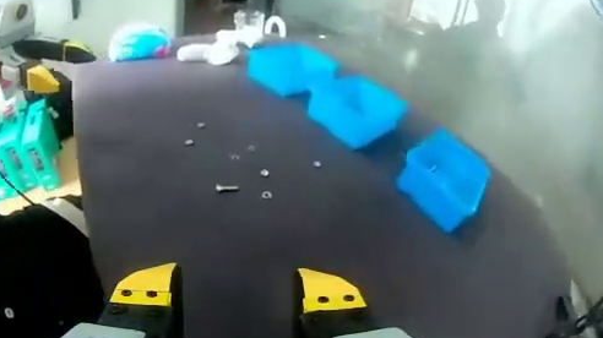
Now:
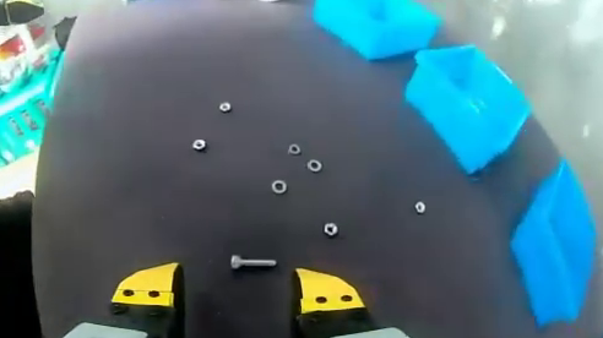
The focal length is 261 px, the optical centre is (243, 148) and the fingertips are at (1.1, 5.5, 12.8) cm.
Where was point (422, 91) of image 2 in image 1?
[318, 108]
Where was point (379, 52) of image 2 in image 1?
[291, 90]
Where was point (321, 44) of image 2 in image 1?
[255, 92]
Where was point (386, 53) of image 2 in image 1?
[297, 90]
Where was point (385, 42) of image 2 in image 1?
[295, 83]
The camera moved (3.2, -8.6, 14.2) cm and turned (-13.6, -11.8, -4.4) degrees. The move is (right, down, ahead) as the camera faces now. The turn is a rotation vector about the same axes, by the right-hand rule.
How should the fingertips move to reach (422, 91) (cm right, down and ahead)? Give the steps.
Same point in image 1: (318, 108)
Lens distortion: too large to triangulate
Estimated depth ~ 20.2 cm
Right of the camera ~ 17.0 cm
Down from the camera ~ -5.4 cm
Offset = (right, down, depth) - fingertips = (17.0, -5.4, 20.2) - (1.1, 5.5, 12.8) = (15.9, -10.9, 7.4) cm
Between the fingers? no
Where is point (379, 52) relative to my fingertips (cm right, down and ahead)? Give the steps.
Same point in image 1: (291, 90)
Lens distortion: too large to triangulate
Estimated depth ~ 25.6 cm
Right of the camera ~ 15.6 cm
Down from the camera ~ -11.1 cm
Offset = (right, down, depth) - fingertips = (15.6, -11.1, 25.6) - (1.1, 5.5, 12.8) = (14.5, -16.6, 12.8) cm
Between the fingers? no
